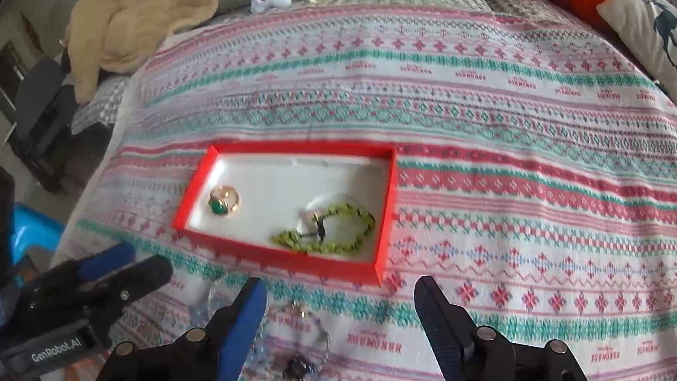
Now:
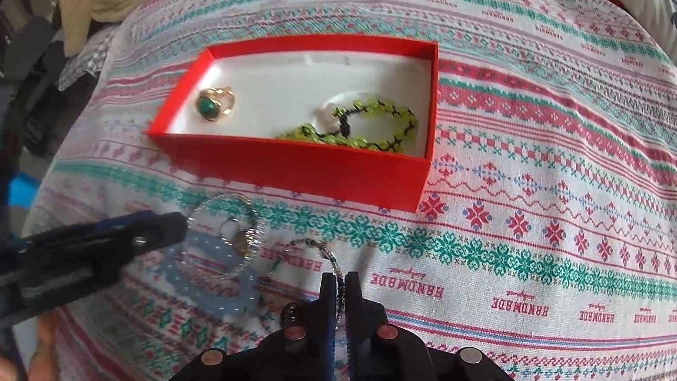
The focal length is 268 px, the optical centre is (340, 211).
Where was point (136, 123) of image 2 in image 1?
[157, 201]
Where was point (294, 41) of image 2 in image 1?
[283, 145]
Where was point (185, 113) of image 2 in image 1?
[199, 207]
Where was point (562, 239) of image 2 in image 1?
[508, 301]
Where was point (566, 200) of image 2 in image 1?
[516, 265]
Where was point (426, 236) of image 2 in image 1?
[388, 307]
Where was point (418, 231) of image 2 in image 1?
[382, 303]
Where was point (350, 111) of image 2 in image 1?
[325, 216]
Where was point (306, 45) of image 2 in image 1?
[293, 149]
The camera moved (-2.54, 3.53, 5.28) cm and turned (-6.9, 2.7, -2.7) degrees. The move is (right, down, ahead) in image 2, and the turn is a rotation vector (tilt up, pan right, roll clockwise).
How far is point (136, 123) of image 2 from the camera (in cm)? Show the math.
Same point in image 1: (157, 201)
Lens distortion: too large to triangulate
Depth by eye ≈ 21.1 cm
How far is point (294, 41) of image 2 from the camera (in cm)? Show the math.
Same point in image 1: (283, 145)
Lens distortion: too large to triangulate
Depth by eye ≈ 16.1 cm
